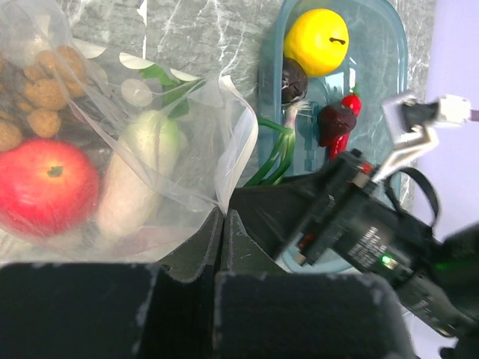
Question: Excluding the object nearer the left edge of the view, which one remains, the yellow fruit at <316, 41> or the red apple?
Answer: the yellow fruit

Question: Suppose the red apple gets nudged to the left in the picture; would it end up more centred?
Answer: no

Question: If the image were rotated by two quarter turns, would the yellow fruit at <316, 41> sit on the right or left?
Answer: left

